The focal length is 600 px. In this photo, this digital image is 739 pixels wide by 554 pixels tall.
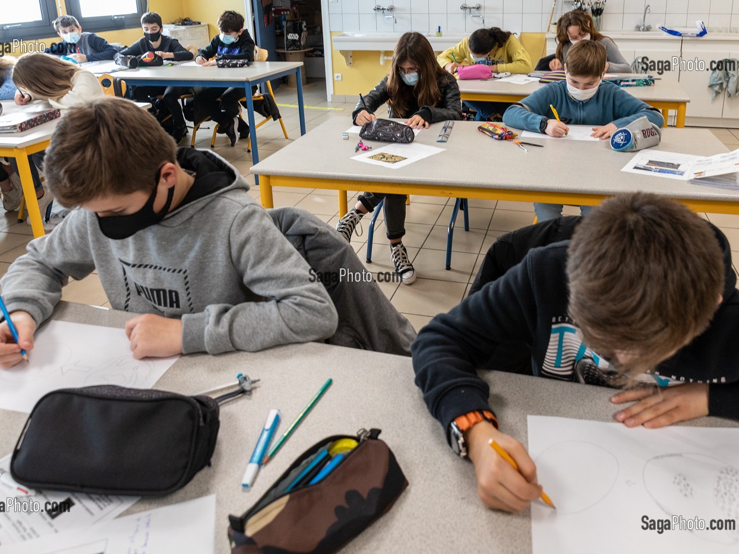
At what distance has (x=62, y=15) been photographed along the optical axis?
5.89m

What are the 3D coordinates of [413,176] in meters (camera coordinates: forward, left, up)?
(2.00, -0.15, 0.33)

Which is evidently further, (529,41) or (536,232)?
(529,41)

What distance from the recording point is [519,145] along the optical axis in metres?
2.35

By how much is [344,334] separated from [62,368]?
0.54 m

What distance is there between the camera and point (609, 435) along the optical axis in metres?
0.85

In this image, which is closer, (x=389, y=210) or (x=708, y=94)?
(x=389, y=210)

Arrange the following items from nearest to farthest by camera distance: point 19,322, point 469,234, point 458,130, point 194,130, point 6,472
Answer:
1. point 6,472
2. point 19,322
3. point 458,130
4. point 469,234
5. point 194,130

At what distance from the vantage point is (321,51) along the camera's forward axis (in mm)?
8323

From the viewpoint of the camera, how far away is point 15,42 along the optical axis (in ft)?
17.9

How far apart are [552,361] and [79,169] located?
2.81 feet

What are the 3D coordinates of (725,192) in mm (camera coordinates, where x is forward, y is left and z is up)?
(1771, -1027, 246)

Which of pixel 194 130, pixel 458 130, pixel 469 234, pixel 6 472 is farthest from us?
pixel 194 130

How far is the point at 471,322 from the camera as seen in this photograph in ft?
3.25

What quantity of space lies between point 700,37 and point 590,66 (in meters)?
3.52

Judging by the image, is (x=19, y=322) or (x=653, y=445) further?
(x=19, y=322)

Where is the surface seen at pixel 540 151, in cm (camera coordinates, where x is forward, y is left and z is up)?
(227, -64, 47)

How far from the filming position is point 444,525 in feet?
2.34

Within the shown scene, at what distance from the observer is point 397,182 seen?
79.1 inches

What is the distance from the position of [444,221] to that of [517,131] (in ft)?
3.27

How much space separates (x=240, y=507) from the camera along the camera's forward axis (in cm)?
74

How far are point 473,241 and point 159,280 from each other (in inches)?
87.5

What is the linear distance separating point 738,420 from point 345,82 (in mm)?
6533
